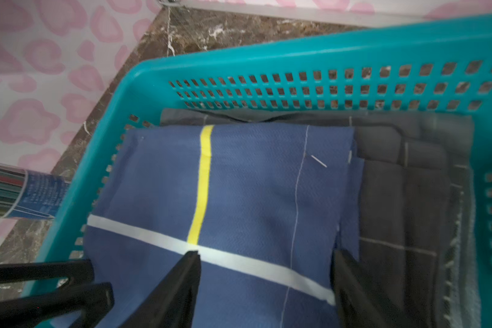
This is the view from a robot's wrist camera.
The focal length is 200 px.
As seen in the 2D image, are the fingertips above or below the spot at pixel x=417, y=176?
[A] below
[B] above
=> A
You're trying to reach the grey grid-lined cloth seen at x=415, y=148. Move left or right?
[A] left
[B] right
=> B
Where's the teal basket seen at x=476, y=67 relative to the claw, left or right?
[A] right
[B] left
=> A
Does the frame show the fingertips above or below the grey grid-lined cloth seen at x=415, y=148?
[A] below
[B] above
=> A
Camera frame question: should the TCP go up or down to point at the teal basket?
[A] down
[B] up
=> B
